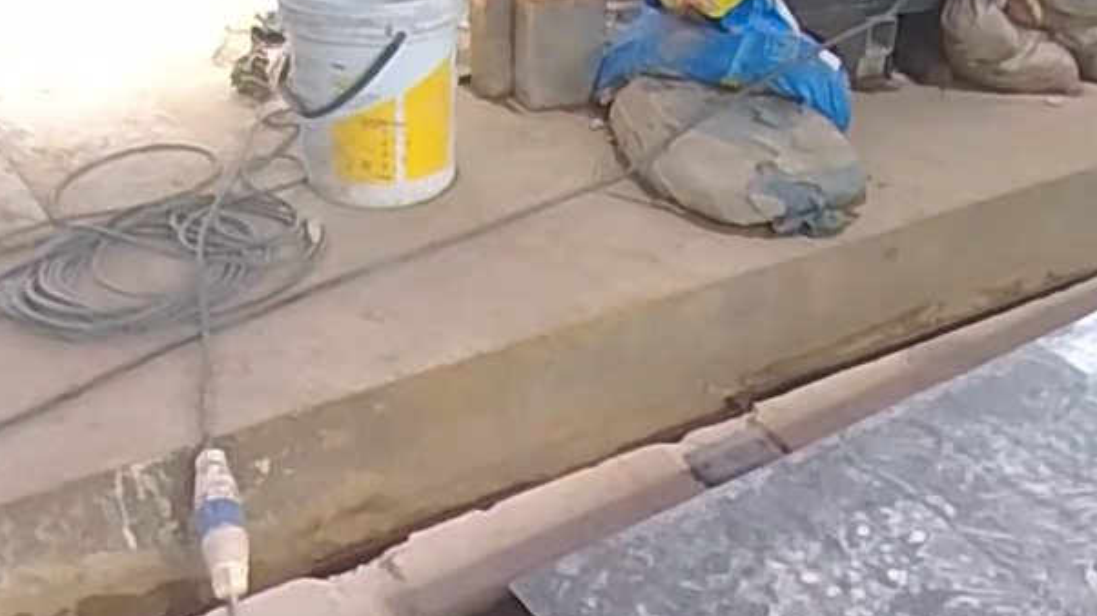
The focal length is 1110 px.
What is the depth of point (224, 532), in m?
1.218
